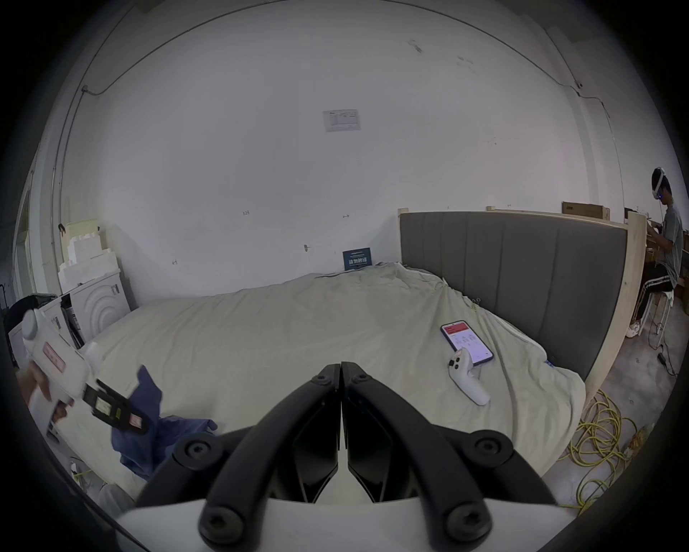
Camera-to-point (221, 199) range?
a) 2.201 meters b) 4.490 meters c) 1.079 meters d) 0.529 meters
c
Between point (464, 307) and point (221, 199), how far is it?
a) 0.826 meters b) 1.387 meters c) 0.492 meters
b
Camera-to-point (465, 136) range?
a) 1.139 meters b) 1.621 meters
a
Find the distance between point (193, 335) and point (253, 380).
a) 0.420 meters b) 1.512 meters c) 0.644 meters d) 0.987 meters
a
